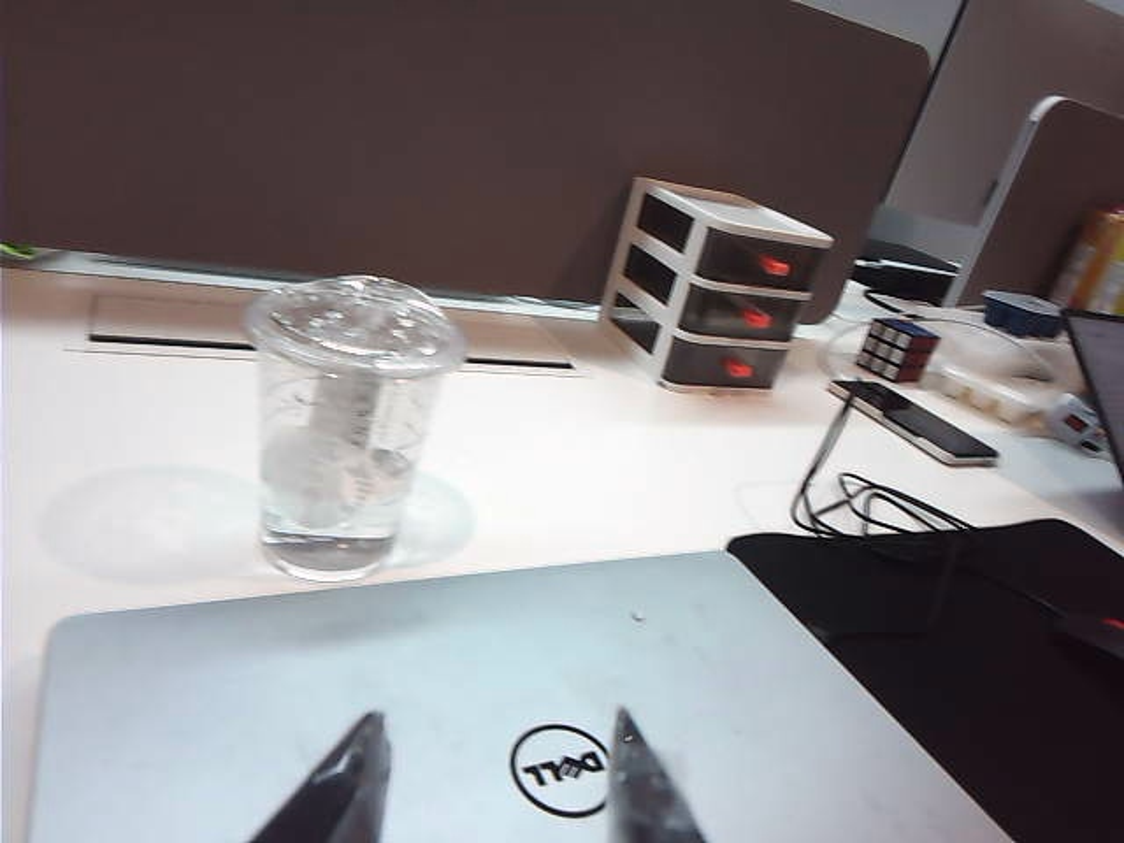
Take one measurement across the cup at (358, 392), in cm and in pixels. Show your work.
Actual size ≈ 14.3 cm
Endpoints: (351, 276), (371, 572)
Apparent size = sqrt((371 - 351)^2 + (572 - 276)^2) = 297 px
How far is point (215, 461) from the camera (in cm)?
44.5
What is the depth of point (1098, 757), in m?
0.385
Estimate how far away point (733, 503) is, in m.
0.554
